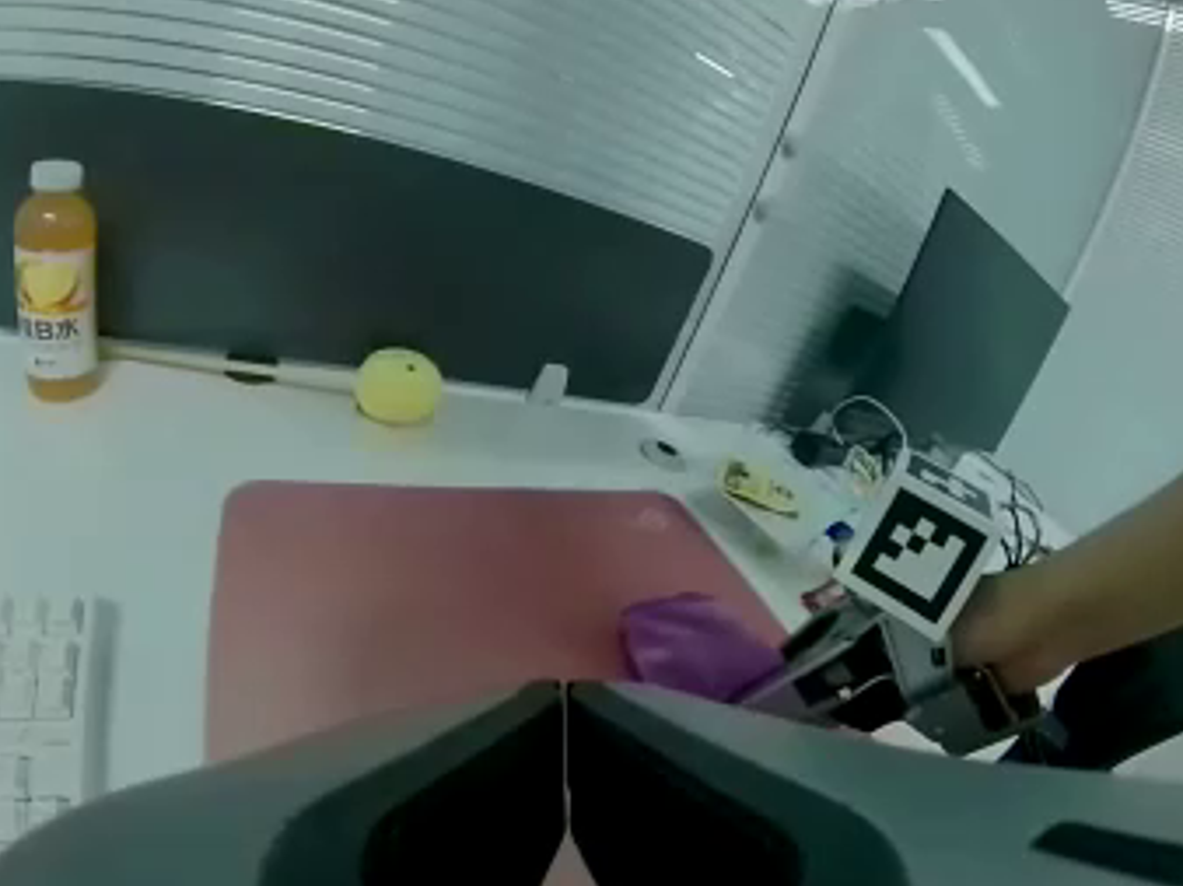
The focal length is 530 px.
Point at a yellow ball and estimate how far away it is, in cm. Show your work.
Pixel: (400, 390)
Edge pixels: (355, 388), (442, 388)
Span in pixels = 442 - 355 = 87 px
True span ≈ 8.4 cm
Distance from the camera = focal length × true span / span in pixels = 530 × 8.4 / 87 = 51.2 cm
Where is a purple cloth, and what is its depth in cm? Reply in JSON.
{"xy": [687, 646], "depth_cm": 35.0}
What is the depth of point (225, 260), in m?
0.435
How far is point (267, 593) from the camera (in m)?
0.297
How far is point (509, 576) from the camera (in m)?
0.392
